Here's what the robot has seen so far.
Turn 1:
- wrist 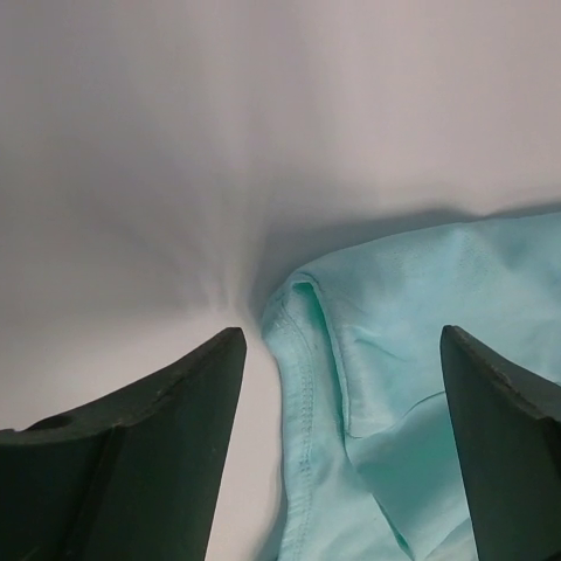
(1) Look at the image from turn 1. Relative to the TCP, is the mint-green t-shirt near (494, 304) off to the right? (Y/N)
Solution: Y
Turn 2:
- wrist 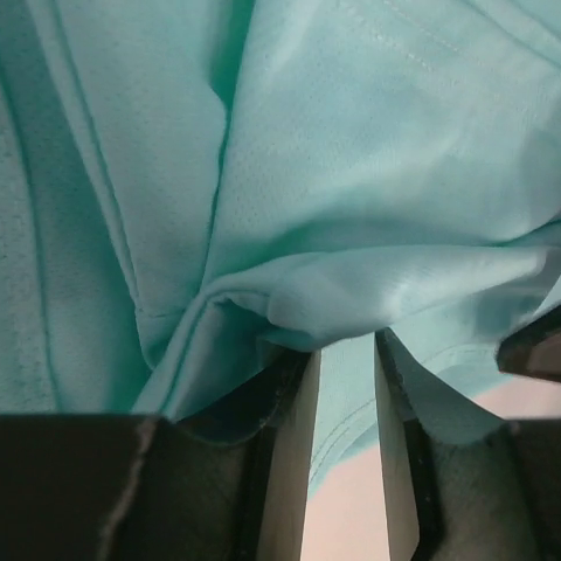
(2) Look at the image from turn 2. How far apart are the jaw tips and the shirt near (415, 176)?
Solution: around 0.054 metres
